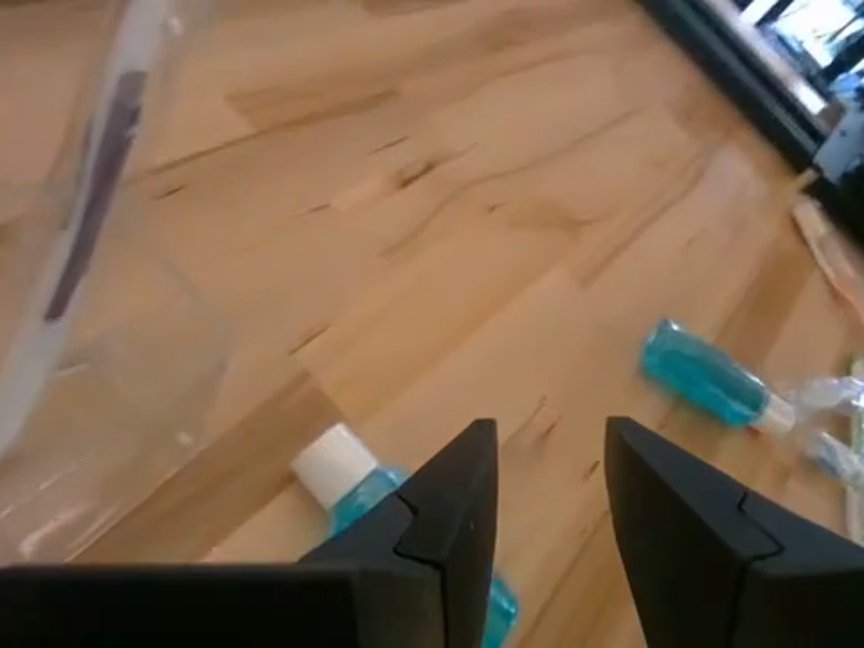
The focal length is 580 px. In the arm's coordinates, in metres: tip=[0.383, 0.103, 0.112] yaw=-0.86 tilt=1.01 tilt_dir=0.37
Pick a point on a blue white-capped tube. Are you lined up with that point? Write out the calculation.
Blue white-capped tube: at (348, 477)
Spot straight below the gripper: (365, 557)
Error right in the image ~ -0.012 m
Error up in the image ~ 0.022 m
Image right, in the arm's axes = (cos(yaw), sin(yaw)) = (cos(-0.86), sin(-0.86)) = (0.652, -0.758)
Image up, in the arm's axes = (-sin(yaw), cos(yaw)) = (0.758, 0.652)
Move = error right * image right + error up * image up = -0.012 * (0.652, -0.758) + 0.022 * (0.758, 0.652) = (0.009, 0.023) m
Target = tip + move = (0.383, 0.103) + (0.009, 0.023) = (0.392, 0.126) m
Distance to move = sqrt(0.009**2 + 0.023**2) = 0.025 m
Lined up (within 0.02 m)? 0.025 >= 0.02, so no
